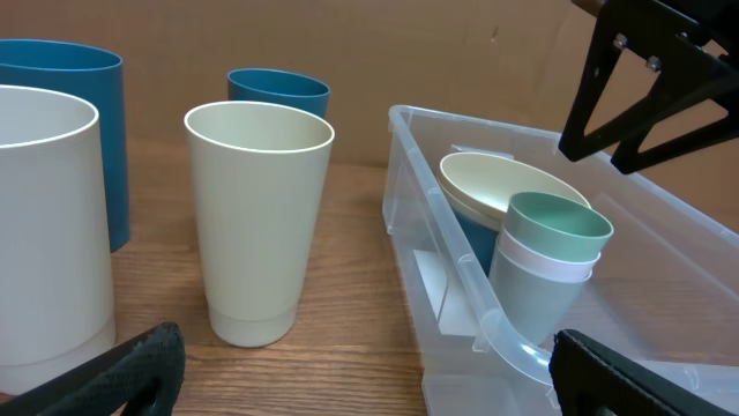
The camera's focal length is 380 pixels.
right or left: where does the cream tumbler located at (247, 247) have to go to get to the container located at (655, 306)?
right

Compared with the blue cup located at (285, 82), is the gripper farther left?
nope

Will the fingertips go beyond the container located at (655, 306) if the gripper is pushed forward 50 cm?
yep

